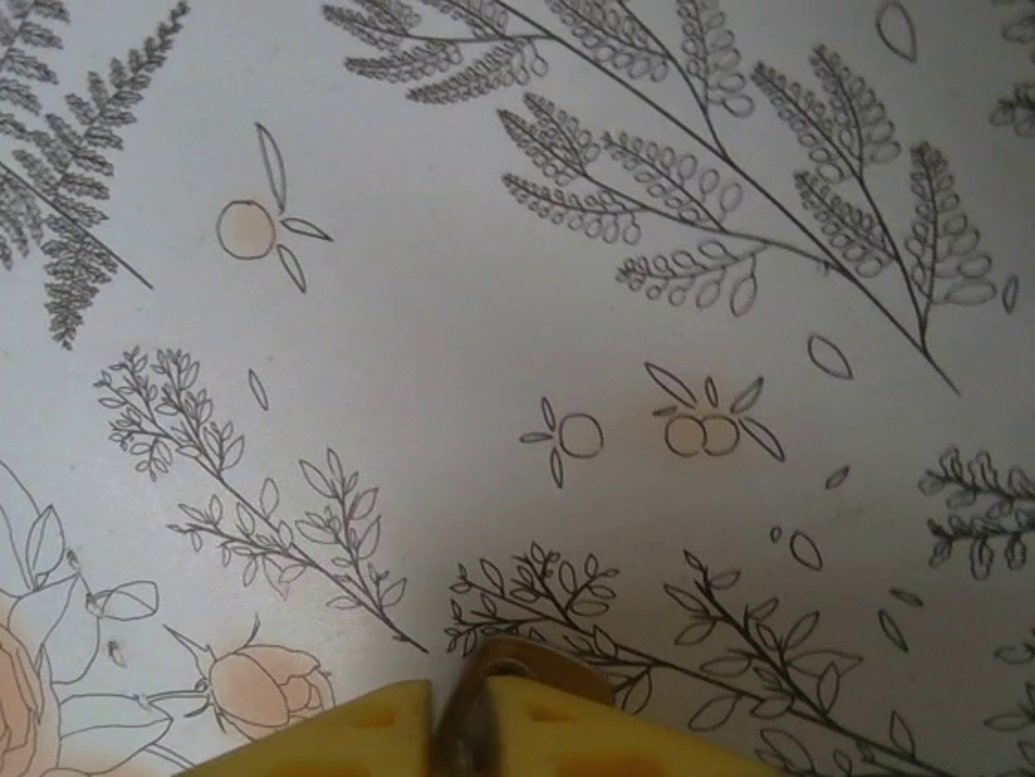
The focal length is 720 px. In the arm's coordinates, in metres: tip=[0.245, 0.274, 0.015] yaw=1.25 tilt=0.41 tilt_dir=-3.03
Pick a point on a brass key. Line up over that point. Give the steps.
Brass key: at (504, 662)
Going straight down, the gripper lands at: (466, 703)
Offset right in the image ~ 0.006 m
Offset up in the image ~ 0.005 m
Image right, in the arm's axes = (cos(yaw), sin(yaw)) = (cos(1.25), sin(1.25)) = (0.315, 0.949)
Image up, in the arm's axes = (-sin(yaw), cos(yaw)) = (-0.949, 0.315)
Move = offset right * image right + offset up * image up = 0.006 * (0.315, 0.949) + 0.005 * (-0.949, 0.315) = (-0.003, 0.007) m
Target = tip + move = (0.245, 0.274) + (-0.003, 0.007) = (0.242, 0.281) m
Length of the move = sqrt((-0.003)**2 + 0.007**2) = 0.008 m
Lined up before moving (within 0.02 m)? 0.008 < 0.02, so yes
